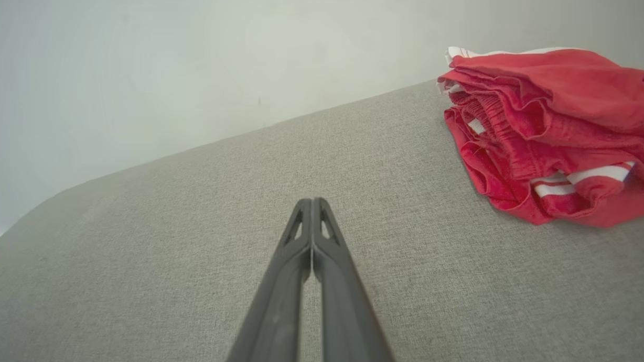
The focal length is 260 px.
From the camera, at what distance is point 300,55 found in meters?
0.565

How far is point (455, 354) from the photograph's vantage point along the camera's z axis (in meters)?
0.131

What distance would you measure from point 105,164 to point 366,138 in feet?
2.525

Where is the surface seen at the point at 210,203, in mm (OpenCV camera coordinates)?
(-129, 25, 293)

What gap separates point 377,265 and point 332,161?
0.142 m

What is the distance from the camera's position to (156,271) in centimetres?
23.4

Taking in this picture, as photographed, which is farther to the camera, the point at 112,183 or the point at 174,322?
the point at 112,183

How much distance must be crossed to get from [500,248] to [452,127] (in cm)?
14.9

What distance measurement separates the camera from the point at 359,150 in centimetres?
29.3

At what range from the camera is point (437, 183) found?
0.732 feet

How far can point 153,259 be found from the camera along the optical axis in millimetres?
246

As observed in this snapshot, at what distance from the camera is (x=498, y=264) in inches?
6.29

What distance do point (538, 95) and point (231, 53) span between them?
56.3cm

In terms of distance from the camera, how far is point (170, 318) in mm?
195

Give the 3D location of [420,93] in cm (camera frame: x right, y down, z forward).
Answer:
(14.3, -12.7, 38.1)

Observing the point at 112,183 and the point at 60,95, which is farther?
the point at 60,95

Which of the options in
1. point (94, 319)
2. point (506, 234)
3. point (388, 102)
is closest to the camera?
point (506, 234)

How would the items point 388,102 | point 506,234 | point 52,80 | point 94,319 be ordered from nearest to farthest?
1. point 506,234
2. point 94,319
3. point 388,102
4. point 52,80

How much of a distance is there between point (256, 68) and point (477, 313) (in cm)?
59.3

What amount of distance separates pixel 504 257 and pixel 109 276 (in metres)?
0.348

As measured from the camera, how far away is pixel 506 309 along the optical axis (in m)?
0.140

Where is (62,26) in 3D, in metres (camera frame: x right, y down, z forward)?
(-0.542, -0.324, 0.520)

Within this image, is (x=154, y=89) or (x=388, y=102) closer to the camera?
(x=388, y=102)
